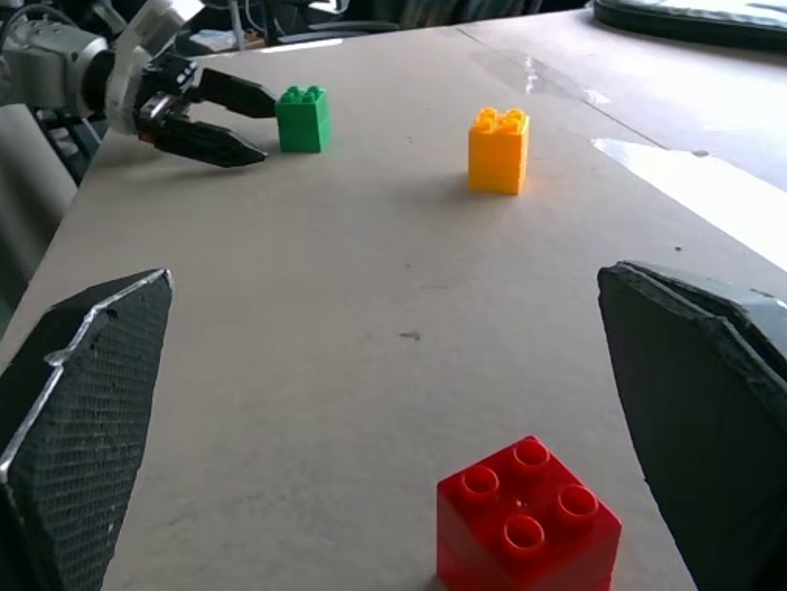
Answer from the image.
Input: In OpenGL-style texture coordinates with v = 0 at the bottom of the image, which has the greater v, the red cube near x=521, y=528 or the green cube near x=304, y=109?
[A] the red cube [B] the green cube
Output: B
Input: Which direction, right or left in the image, do you nudge the red cube near x=521, y=528 to move it farther from the green cube near x=304, y=109?
[A] left [B] right
Output: B
Input: If the image is split into two equal columns numbered 0 and 1 from the right, which holds the red cube near x=521, y=528, column 1 or column 0?
[A] column 0 [B] column 1
Output: A
Input: Starting at the camera, which would the arm touch after the shorter straight move, the red cube near x=521, y=528 or the green cube near x=304, y=109?
[A] the red cube [B] the green cube
Output: A
